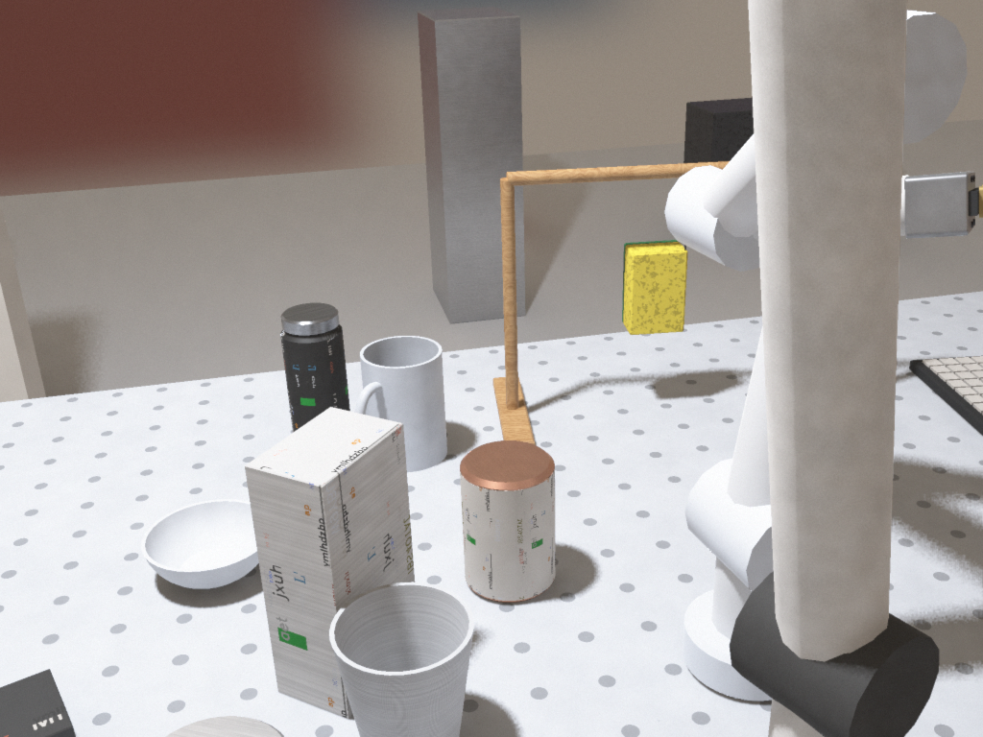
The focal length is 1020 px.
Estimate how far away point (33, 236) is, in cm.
422.2
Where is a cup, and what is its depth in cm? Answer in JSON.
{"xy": [402, 644], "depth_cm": 68.6}
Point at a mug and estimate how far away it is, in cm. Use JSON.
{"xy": [407, 394], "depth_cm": 96.1}
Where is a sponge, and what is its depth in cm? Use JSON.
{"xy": [654, 287], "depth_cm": 104.5}
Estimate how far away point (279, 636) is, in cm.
69.3
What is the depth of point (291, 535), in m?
0.647
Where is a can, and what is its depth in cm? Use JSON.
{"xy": [508, 520], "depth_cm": 76.7}
